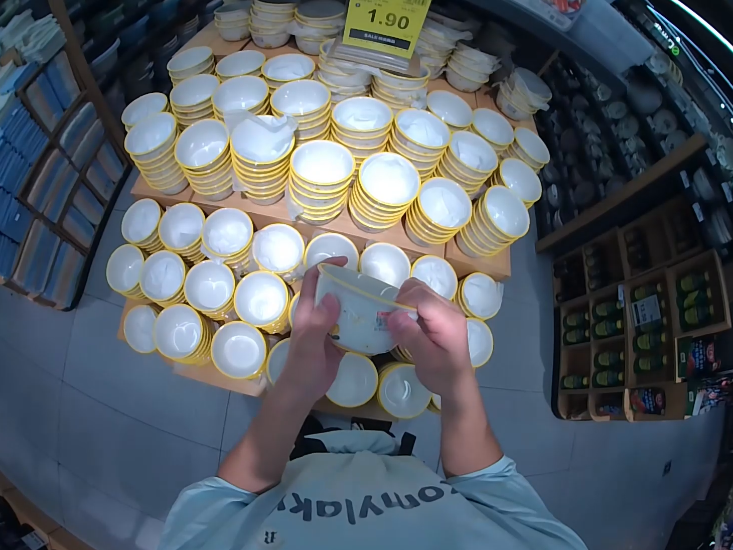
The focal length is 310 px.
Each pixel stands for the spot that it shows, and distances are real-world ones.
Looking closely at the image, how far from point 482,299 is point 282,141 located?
60.4cm

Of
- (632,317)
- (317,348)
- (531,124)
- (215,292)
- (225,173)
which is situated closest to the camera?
(317,348)

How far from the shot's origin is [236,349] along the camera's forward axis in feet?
1.973

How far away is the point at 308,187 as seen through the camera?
0.524m

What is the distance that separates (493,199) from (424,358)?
493mm

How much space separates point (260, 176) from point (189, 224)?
217 mm

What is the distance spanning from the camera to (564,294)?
200.5 cm

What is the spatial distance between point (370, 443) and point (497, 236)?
474mm

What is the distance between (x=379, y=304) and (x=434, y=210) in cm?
45.1

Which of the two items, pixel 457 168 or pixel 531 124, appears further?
pixel 531 124

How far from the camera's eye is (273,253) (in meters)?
0.698

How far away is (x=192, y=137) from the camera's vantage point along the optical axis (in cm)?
49.2

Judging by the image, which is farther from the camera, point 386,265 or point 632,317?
point 632,317

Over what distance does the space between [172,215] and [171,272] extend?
137 millimetres

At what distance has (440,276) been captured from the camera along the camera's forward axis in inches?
28.68

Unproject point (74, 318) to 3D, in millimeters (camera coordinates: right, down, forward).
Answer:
(-1830, 246, 1251)

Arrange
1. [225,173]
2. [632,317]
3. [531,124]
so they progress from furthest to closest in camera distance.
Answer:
[632,317], [531,124], [225,173]

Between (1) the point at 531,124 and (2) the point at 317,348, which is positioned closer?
(2) the point at 317,348

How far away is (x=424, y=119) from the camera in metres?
0.588

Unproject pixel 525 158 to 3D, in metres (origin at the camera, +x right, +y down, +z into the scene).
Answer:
(0.396, -0.293, 0.651)

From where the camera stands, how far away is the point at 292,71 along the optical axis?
616 millimetres

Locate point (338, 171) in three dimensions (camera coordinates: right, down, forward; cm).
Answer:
(-4.9, -18.8, 53.2)

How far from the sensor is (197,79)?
525mm
